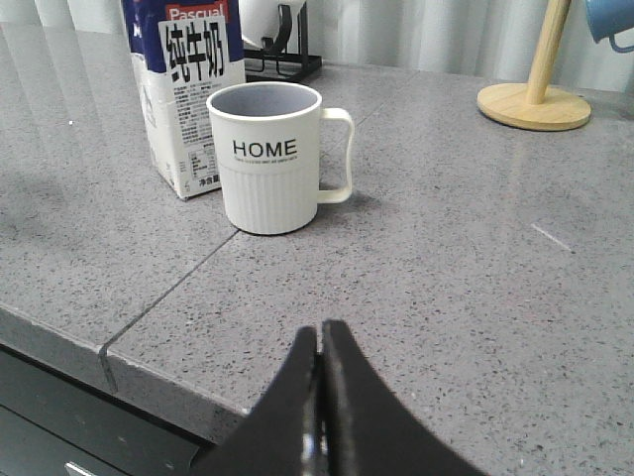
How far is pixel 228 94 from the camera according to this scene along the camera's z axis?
365 millimetres

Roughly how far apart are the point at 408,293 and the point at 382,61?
573 millimetres

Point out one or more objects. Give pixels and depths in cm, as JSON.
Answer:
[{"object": "wooden stand", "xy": [535, 99], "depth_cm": 57.7}, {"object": "milk", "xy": [189, 94], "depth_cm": 37.6}, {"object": "cup", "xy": [269, 158], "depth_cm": 33.9}]

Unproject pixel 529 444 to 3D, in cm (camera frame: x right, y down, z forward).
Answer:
(10.2, 10.4, 23.4)

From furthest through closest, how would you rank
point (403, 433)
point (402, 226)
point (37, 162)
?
point (37, 162)
point (402, 226)
point (403, 433)

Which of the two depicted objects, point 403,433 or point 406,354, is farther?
point 406,354

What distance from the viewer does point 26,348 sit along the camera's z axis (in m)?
0.32

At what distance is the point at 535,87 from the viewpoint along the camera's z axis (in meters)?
0.57

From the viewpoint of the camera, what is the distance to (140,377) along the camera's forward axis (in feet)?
0.91

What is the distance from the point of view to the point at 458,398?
256 millimetres

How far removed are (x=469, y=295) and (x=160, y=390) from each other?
198mm

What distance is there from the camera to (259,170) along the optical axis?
345mm

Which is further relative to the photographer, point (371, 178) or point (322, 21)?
point (322, 21)

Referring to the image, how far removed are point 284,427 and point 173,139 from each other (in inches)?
13.59

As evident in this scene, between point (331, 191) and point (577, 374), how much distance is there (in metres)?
0.22

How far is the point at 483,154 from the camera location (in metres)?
0.50

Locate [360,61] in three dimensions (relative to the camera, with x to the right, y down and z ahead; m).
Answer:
(0.075, -0.270, 0.803)

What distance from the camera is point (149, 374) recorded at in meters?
0.27
